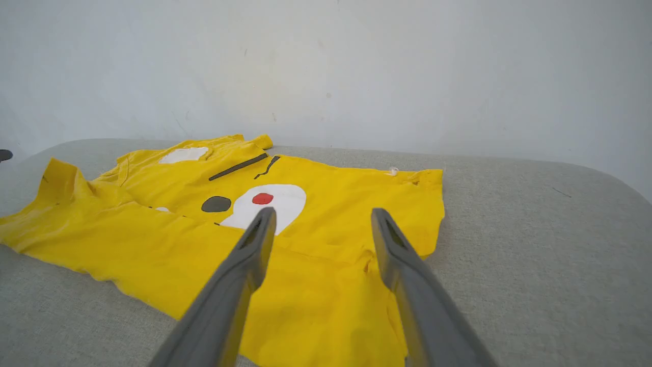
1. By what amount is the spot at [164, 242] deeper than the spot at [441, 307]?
168 mm
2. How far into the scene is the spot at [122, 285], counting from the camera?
203 mm
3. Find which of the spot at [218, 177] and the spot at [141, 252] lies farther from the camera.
the spot at [218, 177]
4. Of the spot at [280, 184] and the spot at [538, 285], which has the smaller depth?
the spot at [538, 285]
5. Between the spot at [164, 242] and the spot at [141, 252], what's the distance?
21 mm
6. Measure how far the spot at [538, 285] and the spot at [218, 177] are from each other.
353 mm
